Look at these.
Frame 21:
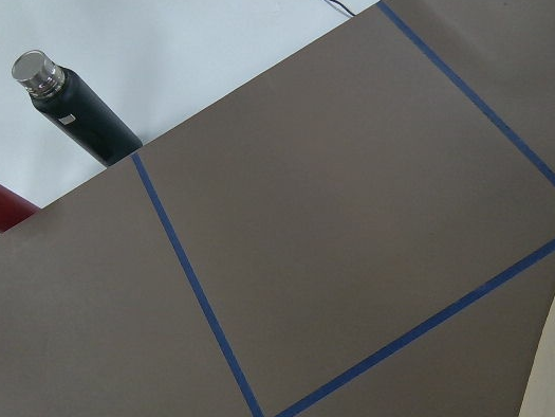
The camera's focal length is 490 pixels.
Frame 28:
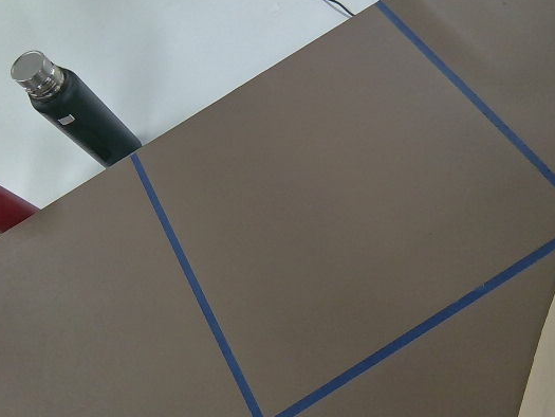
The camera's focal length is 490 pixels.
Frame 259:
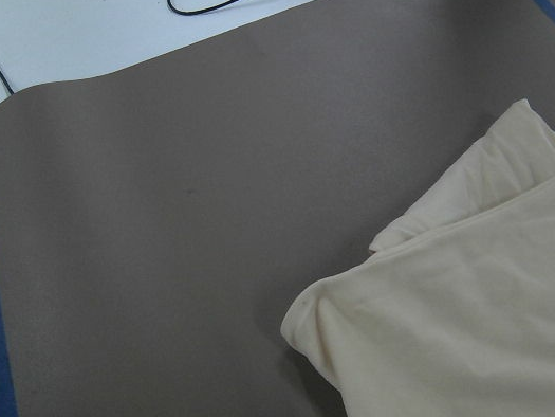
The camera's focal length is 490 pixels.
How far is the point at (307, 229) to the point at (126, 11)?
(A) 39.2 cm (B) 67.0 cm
A
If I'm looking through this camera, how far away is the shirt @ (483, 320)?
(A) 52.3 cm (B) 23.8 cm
B
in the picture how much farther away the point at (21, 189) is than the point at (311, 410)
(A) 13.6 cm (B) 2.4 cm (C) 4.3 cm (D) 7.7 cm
D
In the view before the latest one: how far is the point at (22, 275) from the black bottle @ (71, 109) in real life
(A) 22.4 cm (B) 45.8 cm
A
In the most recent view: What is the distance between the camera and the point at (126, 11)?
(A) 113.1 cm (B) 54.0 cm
B
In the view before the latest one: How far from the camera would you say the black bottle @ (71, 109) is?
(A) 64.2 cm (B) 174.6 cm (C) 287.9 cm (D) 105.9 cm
A
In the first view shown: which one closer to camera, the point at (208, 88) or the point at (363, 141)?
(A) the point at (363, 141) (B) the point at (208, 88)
A
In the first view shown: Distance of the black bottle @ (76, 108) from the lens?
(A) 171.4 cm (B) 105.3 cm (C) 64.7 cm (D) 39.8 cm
C
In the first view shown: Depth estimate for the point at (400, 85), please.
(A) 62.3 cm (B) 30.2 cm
A
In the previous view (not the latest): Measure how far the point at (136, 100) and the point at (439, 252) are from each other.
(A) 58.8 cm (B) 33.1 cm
A
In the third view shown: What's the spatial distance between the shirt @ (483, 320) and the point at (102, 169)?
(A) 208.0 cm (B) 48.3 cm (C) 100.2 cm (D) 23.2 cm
D
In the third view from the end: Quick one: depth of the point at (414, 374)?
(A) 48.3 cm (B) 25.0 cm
A
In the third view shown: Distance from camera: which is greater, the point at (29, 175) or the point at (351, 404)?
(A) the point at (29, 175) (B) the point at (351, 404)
A
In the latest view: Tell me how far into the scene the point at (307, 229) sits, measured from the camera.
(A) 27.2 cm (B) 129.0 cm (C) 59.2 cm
A
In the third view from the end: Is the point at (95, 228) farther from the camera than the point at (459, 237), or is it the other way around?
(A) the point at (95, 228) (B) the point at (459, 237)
A
